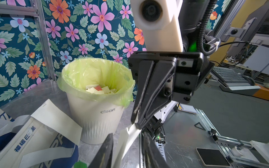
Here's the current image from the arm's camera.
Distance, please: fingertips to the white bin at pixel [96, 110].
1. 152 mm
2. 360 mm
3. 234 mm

3.

